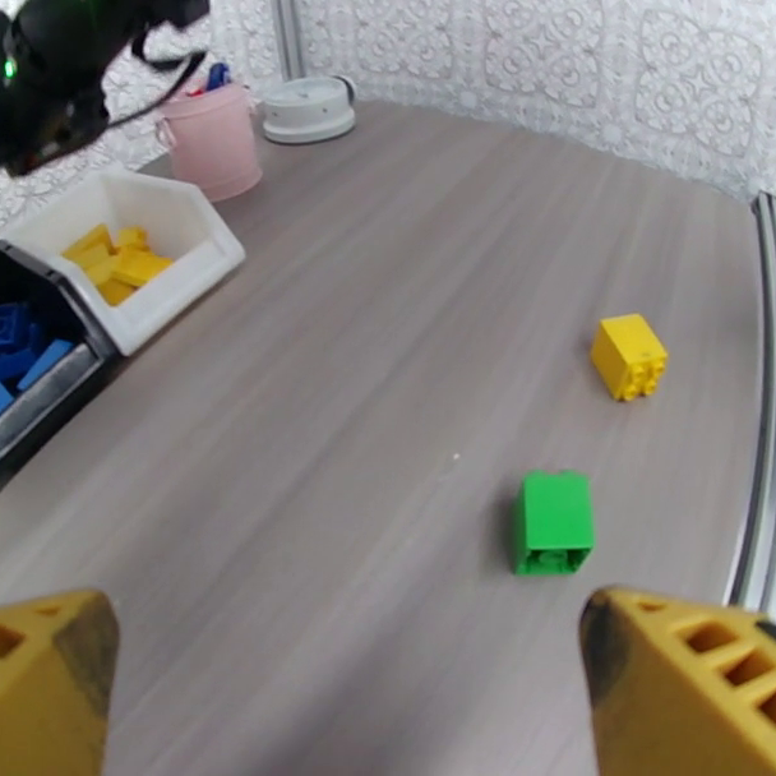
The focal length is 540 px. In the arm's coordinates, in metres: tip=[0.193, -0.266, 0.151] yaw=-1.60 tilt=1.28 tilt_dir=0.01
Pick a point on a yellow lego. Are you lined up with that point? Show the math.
Yellow lego: pixel (629, 356)
Going straight down, the gripper lands at: (378, 724)
Error right in the picture: about 0.154 m
Error up in the picture: about 0.170 m
Picture right, in the arm's axes = (cos(yaw), sin(yaw)) = (cos(-1.60), sin(-1.60)) = (-0.029, -1.000)
Picture up, in the arm's axes = (-sin(yaw), cos(yaw)) = (1.000, -0.029)
Move = error right * picture right + error up * picture up = 0.154 * (-0.029, -1.000) + 0.170 * (1.000, -0.029) = (0.166, -0.159) m
Target = tip + move = (0.193, -0.266) + (0.166, -0.159) = (0.359, -0.425) m
Distance to move = sqrt(0.166^2 + (-0.159)^2) = 0.230 m
Lined up (within 0.02 m)? 0.230 >= 0.02, so no
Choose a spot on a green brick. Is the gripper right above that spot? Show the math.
Green brick: pixel (555, 507)
Going straight down, the gripper lands at: (378, 724)
Error right in the picture: about 0.084 m
Error up in the picture: about 0.083 m
Picture right, in the arm's axes = (cos(yaw), sin(yaw)) = (cos(-1.60), sin(-1.60)) = (-0.029, -1.000)
Picture up, in the arm's axes = (-sin(yaw), cos(yaw)) = (1.000, -0.029)
Move = error right * picture right + error up * picture up = 0.084 * (-0.029, -1.000) + 0.083 * (1.000, -0.029) = (0.081, -0.086) m
Target = tip + move = (0.193, -0.266) + (0.081, -0.086) = (0.274, -0.352) m
Distance to move = sqrt(0.081^2 + (-0.086)^2) = 0.118 m
Lined up (within 0.02 m)? 0.118 >= 0.02, so no
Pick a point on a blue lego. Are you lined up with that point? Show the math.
Blue lego: pixel (55, 351)
Going straight down, the gripper lands at: (378, 724)
Error right in the picture: about -0.206 m
Error up in the picture: about 0.212 m
Picture right, in the arm's axes = (cos(yaw), sin(yaw)) = (cos(-1.60), sin(-1.60)) = (-0.029, -1.000)
Picture up, in the arm's axes = (-sin(yaw), cos(yaw)) = (1.000, -0.029)
Move = error right * picture right + error up * picture up = -0.206 * (-0.029, -1.000) + 0.212 * (1.000, -0.029) = (0.218, 0.200) m
Target = tip + move = (0.193, -0.266) + (0.218, 0.200) = (0.411, -0.066) m
Distance to move = sqrt(0.218^2 + 0.200^2) = 0.296 m
Lined up (within 0.02 m)? 0.296 >= 0.02, so no
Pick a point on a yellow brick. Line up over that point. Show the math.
Yellow brick: pixel (137, 268)
Going straight down, the gripper lands at: (378, 724)
Error right in the picture: about -0.167 m
Error up in the picture: about 0.299 m
Picture right, in the arm's axes = (cos(yaw), sin(yaw)) = (cos(-1.60), sin(-1.60)) = (-0.029, -1.000)
Picture up, in the arm's axes = (-sin(yaw), cos(yaw)) = (1.000, -0.029)
Move = error right * picture right + error up * picture up = -0.167 * (-0.029, -1.000) + 0.299 * (1.000, -0.029) = (0.304, 0.158) m
Target = tip + move = (0.193, -0.266) + (0.304, 0.158) = (0.497, -0.108) m
Distance to move = sqrt(0.304^2 + 0.158^2) = 0.343 m
Lined up before the move (within 0.02 m)? 0.343 >= 0.02, so no
